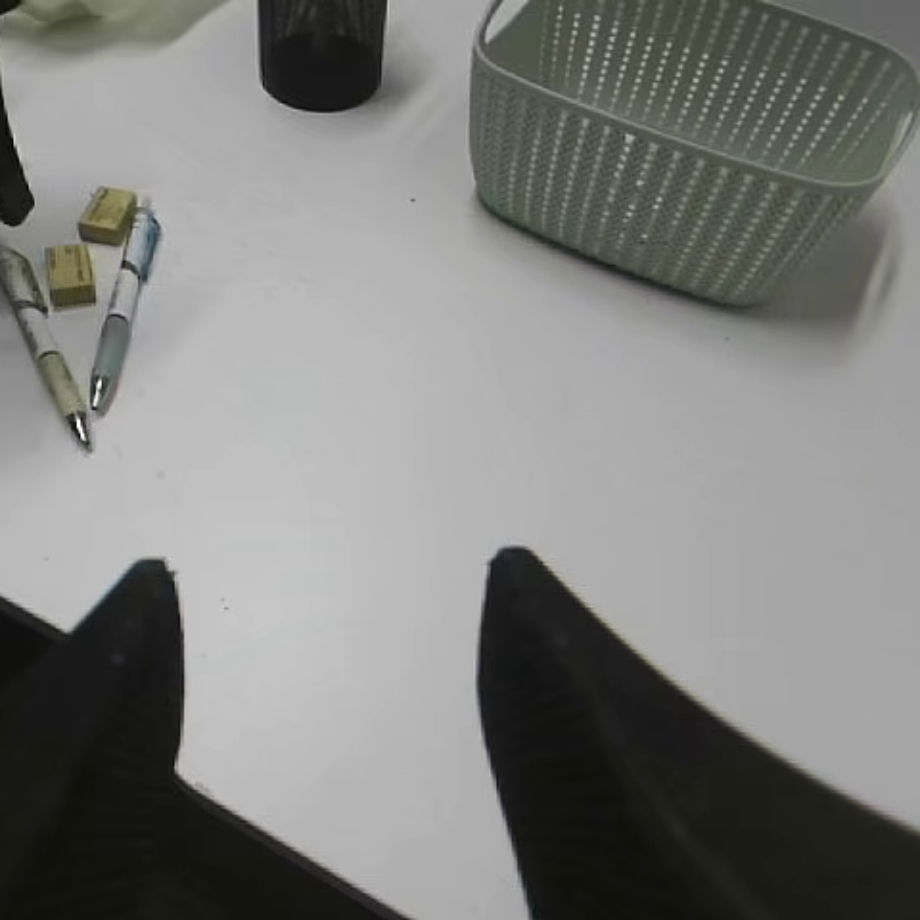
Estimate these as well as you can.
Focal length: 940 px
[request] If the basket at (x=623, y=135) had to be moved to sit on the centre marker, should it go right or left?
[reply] left
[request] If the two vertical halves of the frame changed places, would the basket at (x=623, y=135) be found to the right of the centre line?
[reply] no
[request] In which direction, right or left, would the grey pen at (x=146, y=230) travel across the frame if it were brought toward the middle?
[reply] right
